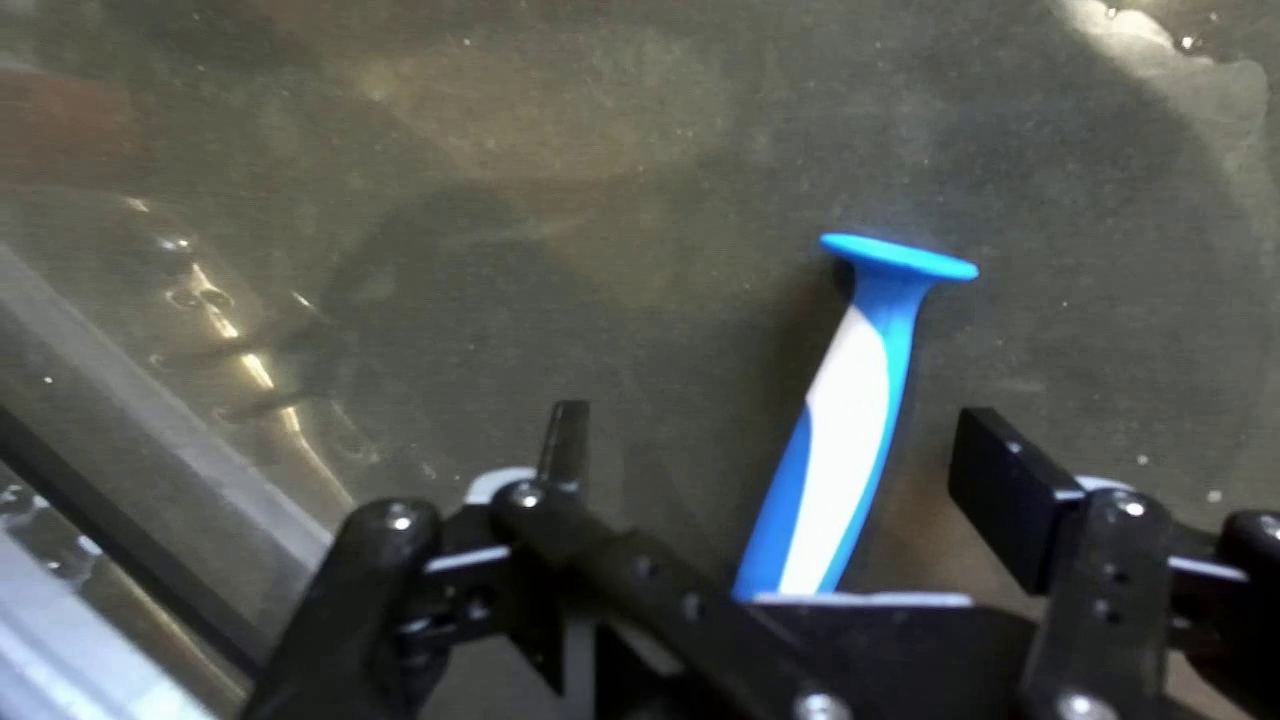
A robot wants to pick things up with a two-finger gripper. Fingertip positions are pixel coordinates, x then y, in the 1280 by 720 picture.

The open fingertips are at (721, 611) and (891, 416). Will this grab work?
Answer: No

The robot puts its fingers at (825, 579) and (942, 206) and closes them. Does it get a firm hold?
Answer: Yes

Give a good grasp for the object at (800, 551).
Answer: [[747, 390], [938, 440]]

